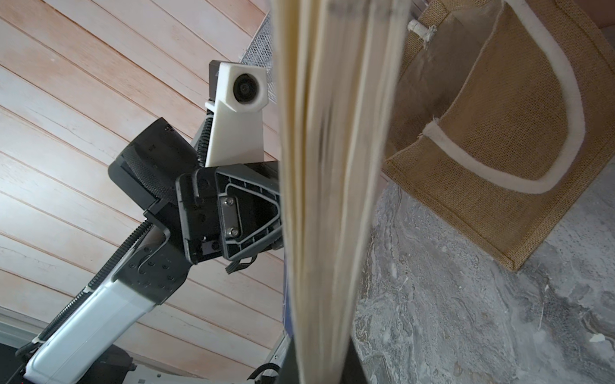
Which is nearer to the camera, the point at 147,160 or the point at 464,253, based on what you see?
the point at 147,160

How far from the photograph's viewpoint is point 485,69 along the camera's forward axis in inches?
10.72

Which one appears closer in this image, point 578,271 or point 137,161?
point 137,161

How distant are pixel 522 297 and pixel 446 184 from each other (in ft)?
0.571

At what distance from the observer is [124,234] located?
70.0 cm

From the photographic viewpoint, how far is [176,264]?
0.291 meters

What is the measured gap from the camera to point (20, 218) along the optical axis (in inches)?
25.84

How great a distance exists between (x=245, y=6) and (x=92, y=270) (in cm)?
66.2

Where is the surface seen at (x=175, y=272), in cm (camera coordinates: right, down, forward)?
(-12.8, 7.3, 29.5)

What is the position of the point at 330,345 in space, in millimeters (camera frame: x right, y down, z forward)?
(5, 32, 66)

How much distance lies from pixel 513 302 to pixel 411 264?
195 mm

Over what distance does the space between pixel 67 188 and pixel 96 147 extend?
0.348 feet

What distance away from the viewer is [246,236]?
0.205 metres

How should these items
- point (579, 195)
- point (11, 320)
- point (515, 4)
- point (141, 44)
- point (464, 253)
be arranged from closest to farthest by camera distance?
1. point (515, 4)
2. point (579, 195)
3. point (464, 253)
4. point (141, 44)
5. point (11, 320)

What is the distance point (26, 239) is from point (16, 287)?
10.7 centimetres

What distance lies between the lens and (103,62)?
618 mm

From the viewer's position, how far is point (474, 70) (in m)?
0.265

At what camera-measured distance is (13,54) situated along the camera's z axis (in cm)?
59.0

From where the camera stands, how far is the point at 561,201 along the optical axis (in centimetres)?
34.9

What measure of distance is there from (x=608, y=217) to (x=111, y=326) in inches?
22.00

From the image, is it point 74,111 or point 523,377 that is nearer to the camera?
point 523,377

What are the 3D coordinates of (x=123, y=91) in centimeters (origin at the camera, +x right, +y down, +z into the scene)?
(-39.0, -20.1, 63.6)

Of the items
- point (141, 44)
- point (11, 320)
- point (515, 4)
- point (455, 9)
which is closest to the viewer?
point (515, 4)
